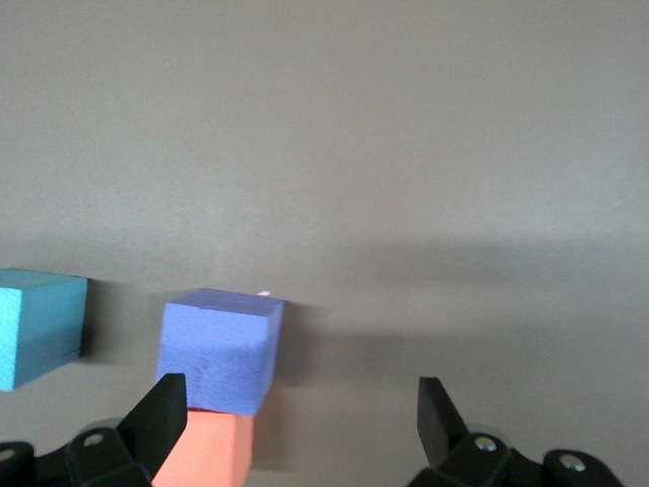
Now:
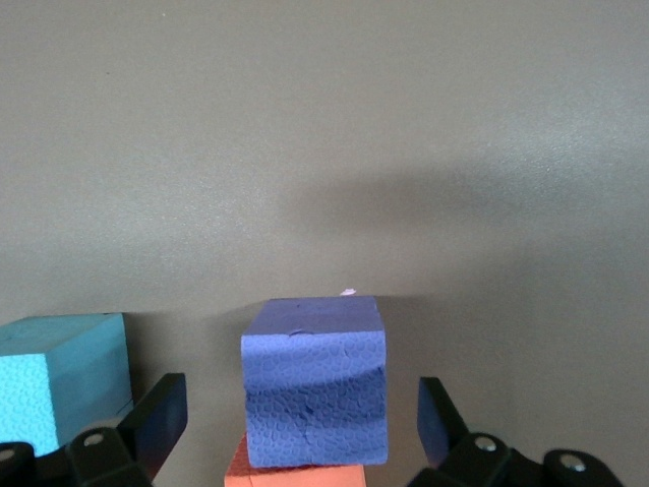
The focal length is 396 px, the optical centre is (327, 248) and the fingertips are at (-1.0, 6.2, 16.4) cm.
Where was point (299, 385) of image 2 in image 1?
[200, 346]
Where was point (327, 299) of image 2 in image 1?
[246, 295]
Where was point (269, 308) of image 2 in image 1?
[199, 293]
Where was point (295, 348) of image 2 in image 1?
[202, 318]
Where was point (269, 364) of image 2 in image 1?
[181, 326]
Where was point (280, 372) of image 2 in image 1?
[188, 334]
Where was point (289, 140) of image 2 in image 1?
[242, 171]
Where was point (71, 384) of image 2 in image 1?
[37, 320]
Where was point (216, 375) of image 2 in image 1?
[151, 340]
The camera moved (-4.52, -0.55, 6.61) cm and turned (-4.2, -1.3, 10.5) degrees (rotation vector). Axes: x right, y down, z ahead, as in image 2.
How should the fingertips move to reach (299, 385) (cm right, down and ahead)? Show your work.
Same point in image 1: (200, 346)
Lens distortion: small
Corrected for the turn = (200, 346) rotated by (4.2, 1.3, -10.5) degrees = (229, 335)
Disparity in x = 229 - 299 = -70 px
Pixels from centre = 229 - 327 = -98 px
Depth = (focal length * move right - pixels from centre * move ahead) / disparity = (396 * (-4.52) - (-98) * 6.61) / (-70) = (-1789.92 - (-647.78)) / (-70) = -1142.14 / (-70) = 16.3 cm
Right of the camera = (x - centre x) * depth / focal length = (299 - 327) * 16.3 / 396 = -1.2 cm
Down from the camera = (y - centre y) * depth / focal length = (385 - 248) * 16.3 / 396 = 5.6 cm
From the fingertips = (right, down, depth) - fingertips = (-1.2, 5.6, 16.3) - (-1.0, 6.2, 16.4) = (-0.2, -0.6, -0.1) cm
Between the fingers? yes
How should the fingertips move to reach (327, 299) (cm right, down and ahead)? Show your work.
Same point in image 1: (246, 295)
Lens distortion: small
Corrected for the turn = (246, 295) rotated by (4.2, 1.3, -10.5) degrees = (263, 279)
Disparity in x = 263 - 327 = -64 px
Pixels from centre = 263 - 327 = -64 px
Depth = (focal length * move right - pixels from centre * move ahead) / disparity = (396 * (-4.52) - (-64) * 6.61) / (-64) = (-1789.92 - (-423.04)) / (-64) = -1366.88 / (-64) = 21.4 cm
Right of the camera = (x - centre x) * depth / focal length = (327 - 327) * 21.4 / 396 = 0.0 cm
Down from the camera = (y - centre y) * depth / focal length = (299 - 248) * 21.4 / 396 = 2.8 cm
From the fingertips = (right, down, depth) - fingertips = (0.0, 2.8, 21.4) - (-1.0, 6.2, 16.4) = (1.0, -3.4, 5.0) cm
Between the fingers? no
